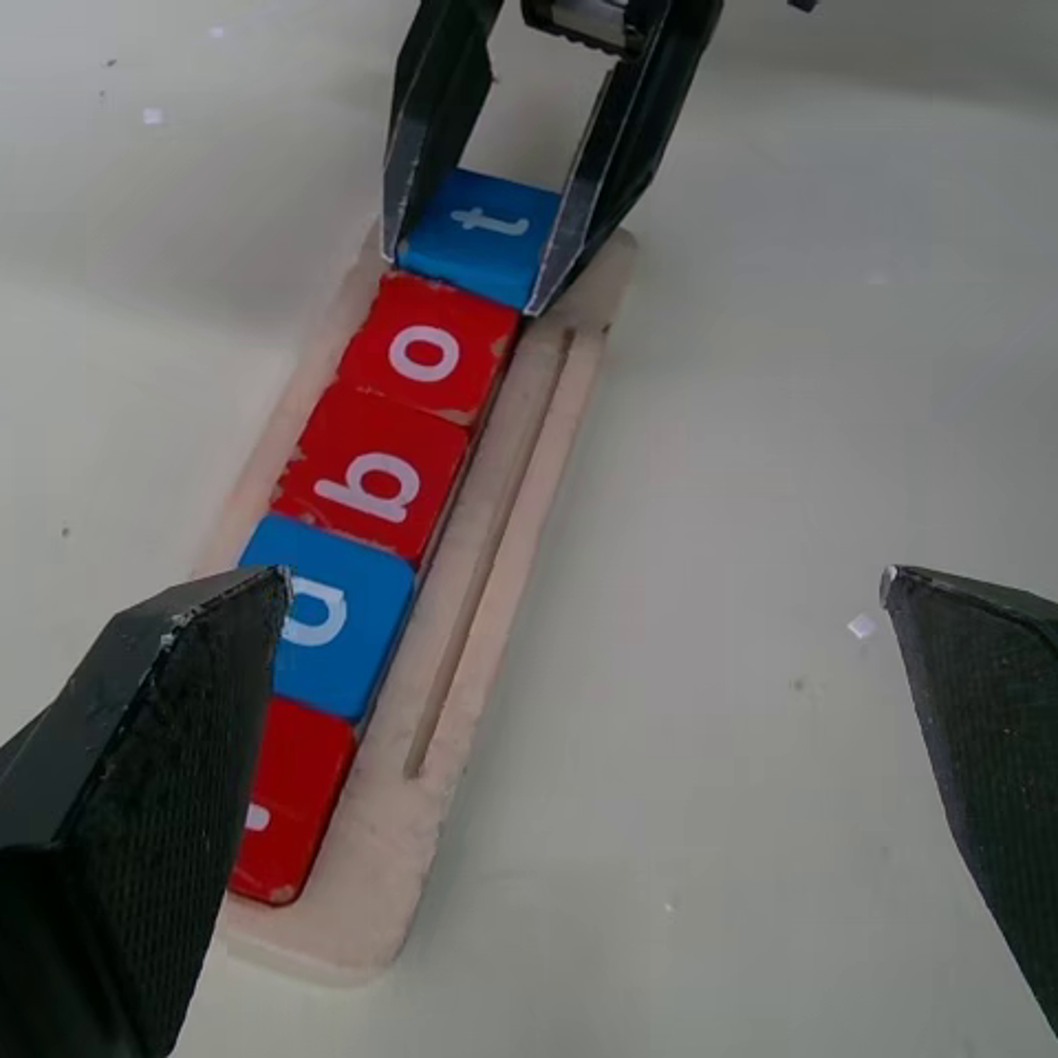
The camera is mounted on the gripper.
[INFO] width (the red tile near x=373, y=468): 1.2 inches
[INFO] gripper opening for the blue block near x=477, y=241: 1.1 inches
